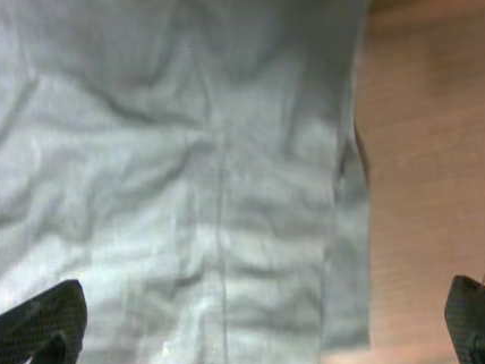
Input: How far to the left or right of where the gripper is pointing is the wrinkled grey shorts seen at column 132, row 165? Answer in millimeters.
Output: 54 left
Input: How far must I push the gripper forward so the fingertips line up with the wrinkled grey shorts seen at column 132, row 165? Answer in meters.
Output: 0.067
